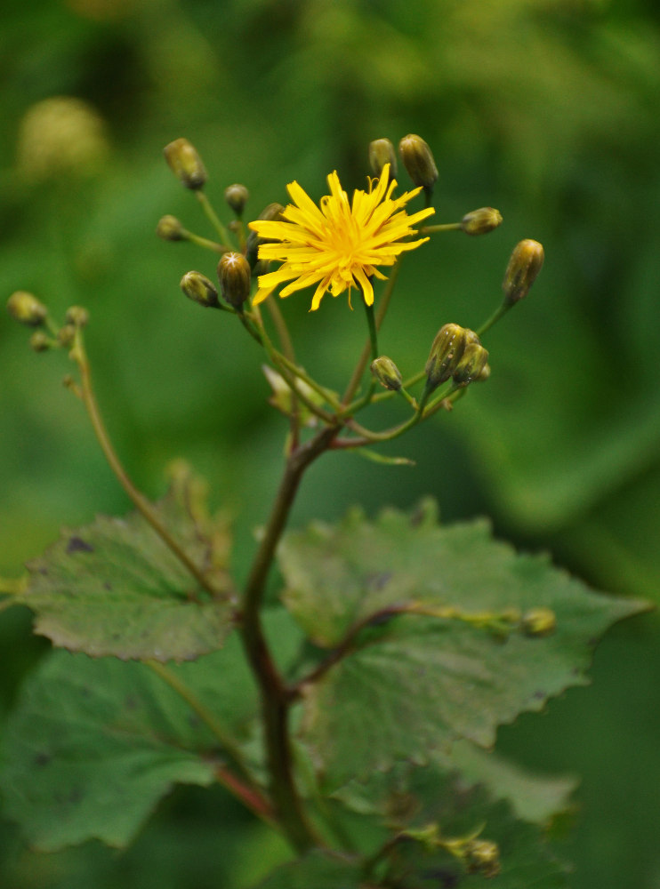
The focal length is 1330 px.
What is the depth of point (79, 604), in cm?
19.5
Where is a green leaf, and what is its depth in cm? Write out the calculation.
Pixel: (421, 650)
Edges: (319, 644), (642, 607)
Apparent size = √((642 - 319)² + (644 - 607)²) = 325 px
Real size ≈ 5.2 cm
Depth = focal length · real size / apparent size = 1330 · 5.2 / 325 = 21.3 cm
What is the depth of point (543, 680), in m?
0.21
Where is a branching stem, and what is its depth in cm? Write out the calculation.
Pixel: (262, 651)
Edges: (294, 846), (301, 444)
Apparent size = √((301 - 294)² + (846 - 444)²) = 402 px
Real size ≈ 6.3 cm
Depth = focal length · real size / apparent size = 1330 · 6.3 / 402 = 20.8 cm
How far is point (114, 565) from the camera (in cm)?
20.1
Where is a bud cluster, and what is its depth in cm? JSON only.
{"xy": [456, 357], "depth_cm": 18.0}
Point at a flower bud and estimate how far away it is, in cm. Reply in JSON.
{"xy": [522, 269], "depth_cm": 19.0}
